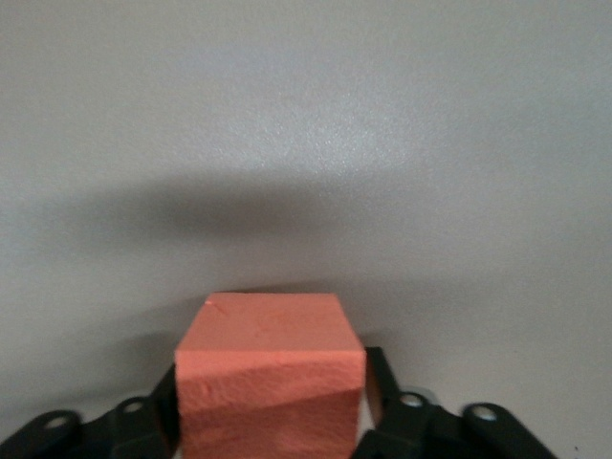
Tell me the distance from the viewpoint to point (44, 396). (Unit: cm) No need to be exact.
Close to 17 centimetres.
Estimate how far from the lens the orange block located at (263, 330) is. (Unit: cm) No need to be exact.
Depth: 12 centimetres.
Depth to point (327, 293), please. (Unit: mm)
Its depth is about 170 millimetres.
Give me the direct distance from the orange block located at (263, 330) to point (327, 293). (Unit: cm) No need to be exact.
I get 5 centimetres.
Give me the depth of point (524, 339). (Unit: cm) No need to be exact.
Roughly 18 centimetres.
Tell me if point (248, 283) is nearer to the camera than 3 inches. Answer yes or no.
No.
